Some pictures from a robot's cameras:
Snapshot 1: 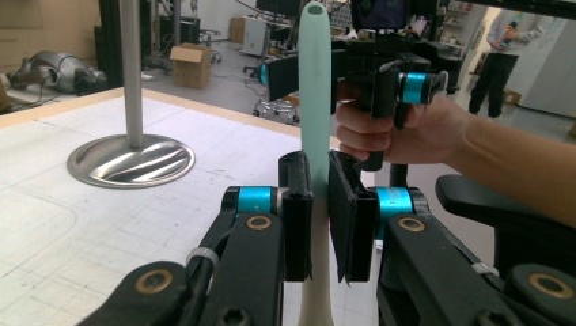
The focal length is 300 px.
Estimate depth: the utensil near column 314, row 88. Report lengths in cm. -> 10.0 cm
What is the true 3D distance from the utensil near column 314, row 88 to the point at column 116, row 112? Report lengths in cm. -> 51.7 cm
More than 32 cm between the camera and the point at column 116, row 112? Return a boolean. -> true
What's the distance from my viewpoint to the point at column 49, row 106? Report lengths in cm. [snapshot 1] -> 48.1 cm
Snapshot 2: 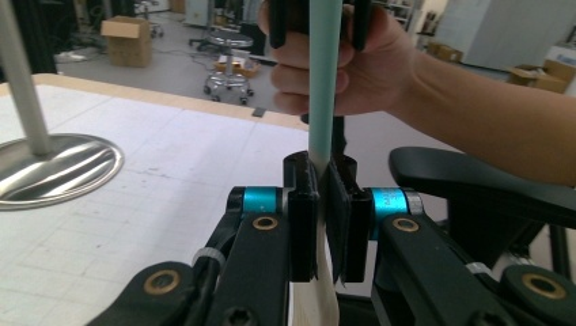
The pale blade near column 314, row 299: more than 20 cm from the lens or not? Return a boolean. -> false
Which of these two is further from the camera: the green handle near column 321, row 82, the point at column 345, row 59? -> the point at column 345, row 59
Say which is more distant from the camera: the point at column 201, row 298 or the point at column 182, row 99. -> the point at column 182, row 99
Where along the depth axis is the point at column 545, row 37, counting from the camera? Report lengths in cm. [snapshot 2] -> 351.8 cm
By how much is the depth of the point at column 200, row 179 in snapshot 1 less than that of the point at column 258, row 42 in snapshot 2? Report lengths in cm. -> 276.9 cm
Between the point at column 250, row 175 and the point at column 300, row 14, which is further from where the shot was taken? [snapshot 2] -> the point at column 250, row 175
